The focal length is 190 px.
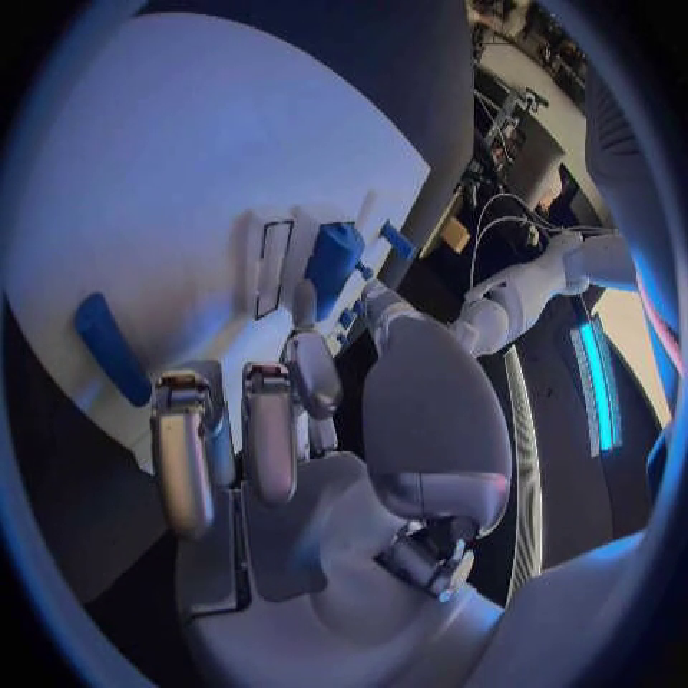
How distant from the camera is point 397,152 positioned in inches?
5.44

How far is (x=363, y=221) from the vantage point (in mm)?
168

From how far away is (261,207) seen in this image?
8.4cm

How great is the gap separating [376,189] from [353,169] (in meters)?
0.046

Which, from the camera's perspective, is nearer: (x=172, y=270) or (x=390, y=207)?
(x=172, y=270)

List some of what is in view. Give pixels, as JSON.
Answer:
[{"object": "task board", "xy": [171, 159]}]

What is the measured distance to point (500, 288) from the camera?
0.288m

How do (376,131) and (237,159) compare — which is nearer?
(237,159)

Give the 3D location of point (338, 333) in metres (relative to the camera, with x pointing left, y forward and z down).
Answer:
(0.001, 0.335, -0.014)

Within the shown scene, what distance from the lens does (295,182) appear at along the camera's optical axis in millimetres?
90

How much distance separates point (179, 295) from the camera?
0.073 meters

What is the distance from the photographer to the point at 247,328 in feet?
0.439

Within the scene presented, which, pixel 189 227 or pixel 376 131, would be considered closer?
pixel 189 227

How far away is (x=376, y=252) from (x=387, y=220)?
0.043 m

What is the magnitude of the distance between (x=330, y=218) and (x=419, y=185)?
20.7cm

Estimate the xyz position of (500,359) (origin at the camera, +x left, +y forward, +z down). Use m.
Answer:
(-2.590, 2.444, 0.204)

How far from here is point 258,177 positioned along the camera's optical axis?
72 millimetres

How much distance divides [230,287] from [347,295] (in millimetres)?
176
